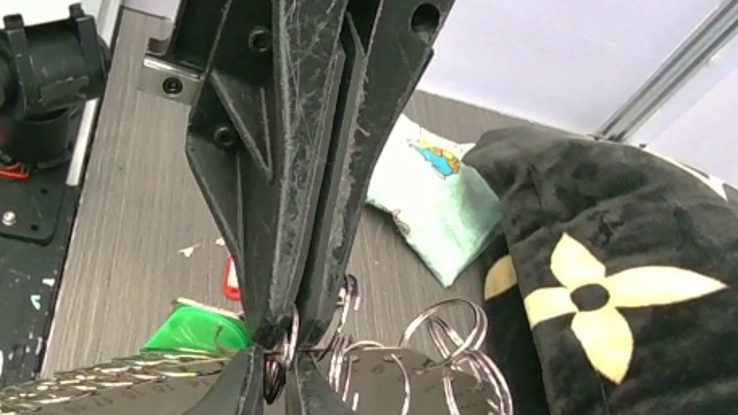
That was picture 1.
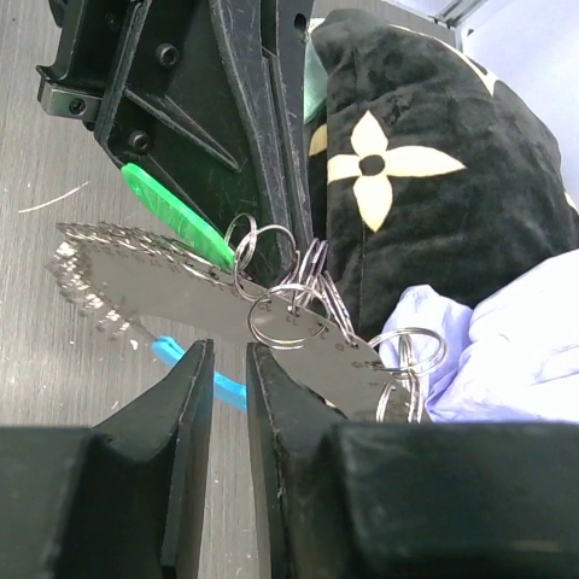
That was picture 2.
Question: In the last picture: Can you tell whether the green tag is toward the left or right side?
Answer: left

